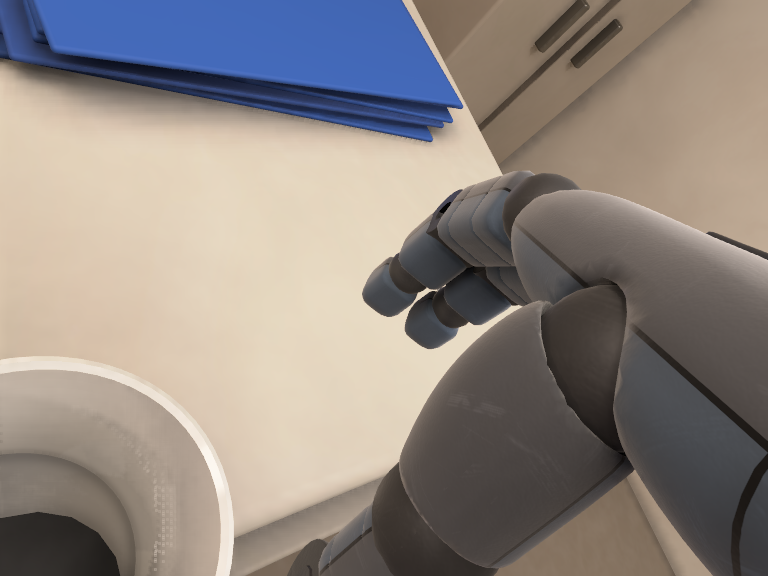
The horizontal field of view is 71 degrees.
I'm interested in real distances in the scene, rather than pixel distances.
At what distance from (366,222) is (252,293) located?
0.125 m

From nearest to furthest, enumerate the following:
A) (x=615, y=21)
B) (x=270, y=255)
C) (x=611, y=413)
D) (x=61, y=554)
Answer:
(x=611, y=413)
(x=61, y=554)
(x=270, y=255)
(x=615, y=21)

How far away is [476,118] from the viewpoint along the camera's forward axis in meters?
1.631

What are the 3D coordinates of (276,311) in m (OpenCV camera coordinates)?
(-0.064, 0.014, 0.321)

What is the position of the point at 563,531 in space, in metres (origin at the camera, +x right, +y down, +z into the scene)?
(0.494, 0.671, 1.480)

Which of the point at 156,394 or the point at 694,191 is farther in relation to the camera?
the point at 694,191

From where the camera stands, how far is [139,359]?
0.259 metres

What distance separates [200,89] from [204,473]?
0.896 feet

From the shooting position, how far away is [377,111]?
18.39 inches

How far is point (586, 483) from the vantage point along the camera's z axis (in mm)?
71

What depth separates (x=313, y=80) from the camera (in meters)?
0.396

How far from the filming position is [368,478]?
310 mm

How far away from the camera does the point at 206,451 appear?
167 millimetres

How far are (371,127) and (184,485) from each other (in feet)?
1.181

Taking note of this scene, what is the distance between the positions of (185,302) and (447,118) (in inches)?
13.48

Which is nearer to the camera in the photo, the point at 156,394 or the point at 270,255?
the point at 156,394

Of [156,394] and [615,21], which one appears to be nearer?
[156,394]

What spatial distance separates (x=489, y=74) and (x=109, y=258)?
137.4 cm

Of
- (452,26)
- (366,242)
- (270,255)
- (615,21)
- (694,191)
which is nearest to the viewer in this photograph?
(270,255)

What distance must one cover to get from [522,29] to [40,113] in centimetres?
129.3

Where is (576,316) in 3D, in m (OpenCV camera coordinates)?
(0.026, 0.004, 0.071)

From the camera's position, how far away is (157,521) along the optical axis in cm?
19.9

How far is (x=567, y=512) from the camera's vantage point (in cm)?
7.4
